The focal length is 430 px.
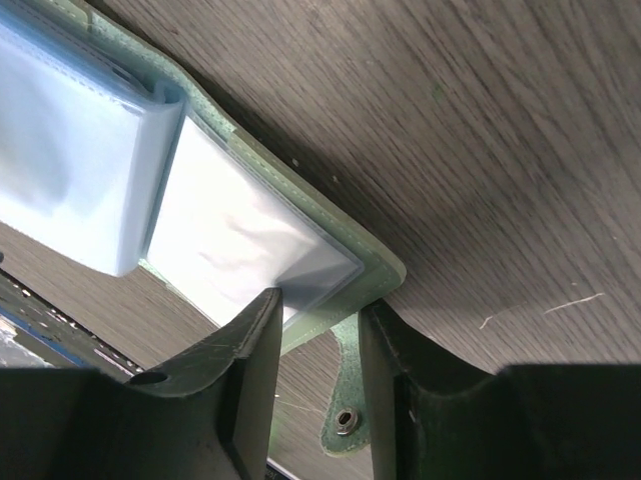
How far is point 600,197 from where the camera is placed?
0.093 metres

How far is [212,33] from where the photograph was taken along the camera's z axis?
0.100 metres

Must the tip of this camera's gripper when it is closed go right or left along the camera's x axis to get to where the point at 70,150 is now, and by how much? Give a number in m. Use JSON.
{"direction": "left", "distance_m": 0.072}

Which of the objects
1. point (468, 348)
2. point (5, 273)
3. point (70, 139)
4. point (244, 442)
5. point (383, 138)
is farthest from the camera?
point (5, 273)

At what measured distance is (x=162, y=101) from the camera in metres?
0.111

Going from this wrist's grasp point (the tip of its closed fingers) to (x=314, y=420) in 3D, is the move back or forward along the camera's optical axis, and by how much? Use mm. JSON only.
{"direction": "forward", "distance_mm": 96}

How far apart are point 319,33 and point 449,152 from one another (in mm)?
39

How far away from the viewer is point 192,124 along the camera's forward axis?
0.115 meters

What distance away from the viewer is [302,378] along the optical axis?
0.698 ft

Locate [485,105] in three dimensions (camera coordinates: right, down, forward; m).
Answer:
(0.034, -0.028, 0.089)

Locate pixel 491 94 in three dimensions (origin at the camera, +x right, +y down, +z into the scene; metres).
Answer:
(0.034, -0.029, 0.087)

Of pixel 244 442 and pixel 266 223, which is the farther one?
pixel 266 223

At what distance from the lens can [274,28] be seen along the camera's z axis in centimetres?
9.4

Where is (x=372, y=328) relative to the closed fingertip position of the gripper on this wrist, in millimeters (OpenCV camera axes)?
(14, 3, -39)

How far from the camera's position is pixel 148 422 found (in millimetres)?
45

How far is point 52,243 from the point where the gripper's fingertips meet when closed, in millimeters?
106

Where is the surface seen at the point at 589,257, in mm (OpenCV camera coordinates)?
(66, 4, 105)

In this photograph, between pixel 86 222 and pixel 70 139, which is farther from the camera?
pixel 86 222

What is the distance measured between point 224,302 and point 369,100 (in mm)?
102

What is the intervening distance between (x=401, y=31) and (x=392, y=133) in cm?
2.3

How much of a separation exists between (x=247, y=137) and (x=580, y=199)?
8.1cm

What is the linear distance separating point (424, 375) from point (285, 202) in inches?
2.51

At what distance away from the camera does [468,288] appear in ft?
0.418

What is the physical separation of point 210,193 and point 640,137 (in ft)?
0.349

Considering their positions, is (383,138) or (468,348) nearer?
(383,138)

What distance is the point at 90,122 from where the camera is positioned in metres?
0.116

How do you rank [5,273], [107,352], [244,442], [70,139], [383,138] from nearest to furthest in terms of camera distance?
1. [244,442]
2. [383,138]
3. [70,139]
4. [5,273]
5. [107,352]
